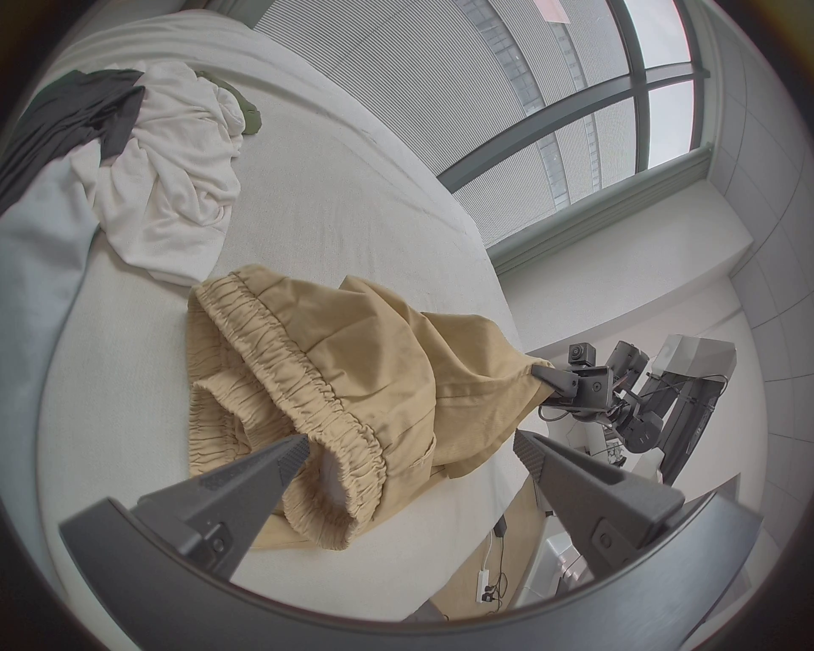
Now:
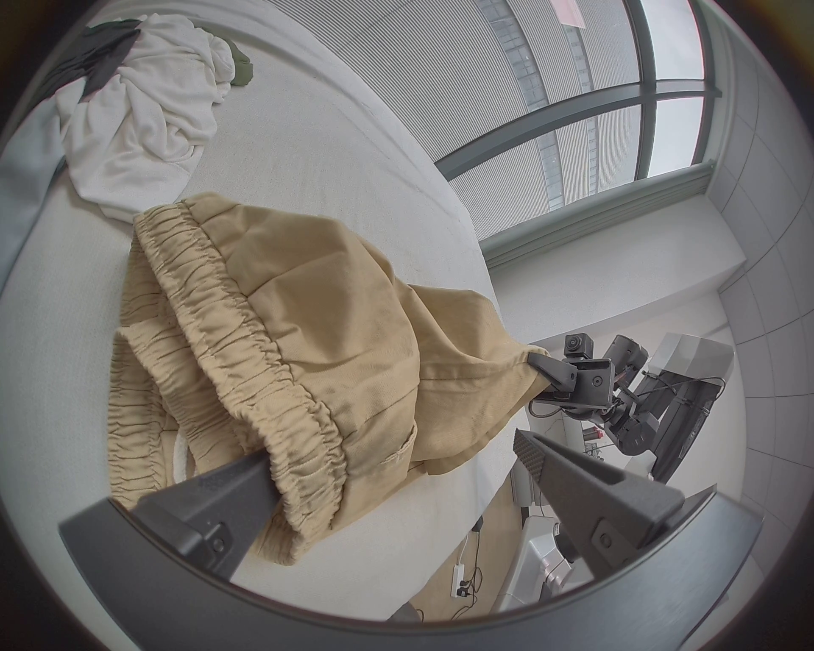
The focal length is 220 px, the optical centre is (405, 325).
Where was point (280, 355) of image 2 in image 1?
[333, 393]
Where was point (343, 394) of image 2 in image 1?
[381, 418]
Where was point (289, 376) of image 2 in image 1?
[340, 408]
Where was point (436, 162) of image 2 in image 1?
[440, 175]
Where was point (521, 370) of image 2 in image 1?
[526, 381]
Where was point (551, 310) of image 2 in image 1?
[565, 311]
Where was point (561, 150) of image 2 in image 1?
[561, 147]
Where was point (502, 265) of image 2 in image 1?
[512, 270]
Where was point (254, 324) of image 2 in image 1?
[313, 373]
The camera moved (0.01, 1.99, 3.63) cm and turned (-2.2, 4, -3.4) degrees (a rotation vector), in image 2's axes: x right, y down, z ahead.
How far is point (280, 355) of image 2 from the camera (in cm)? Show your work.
Same point in image 1: (333, 393)
Lens distortion: too large to triangulate
Estimated depth ≈ 8.4 cm
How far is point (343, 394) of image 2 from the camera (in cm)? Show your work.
Same point in image 1: (381, 418)
Lens distortion: small
Corrected for the turn = (381, 418) rotated by (2.2, -4, 3.4) degrees = (361, 407)
Shift in x = 361 − 343 = 18 px
Pixels from centre = 361 − 405 = -44 px
Depth = (focal length × move right − pixels from centre × move ahead) ÷ shift = (220 × 0.01 − (-44) × 3.63) ÷ 18 = (2.2 − (-159.72)) ÷ 18 = 161.92 ÷ 18 = 9.0 cm
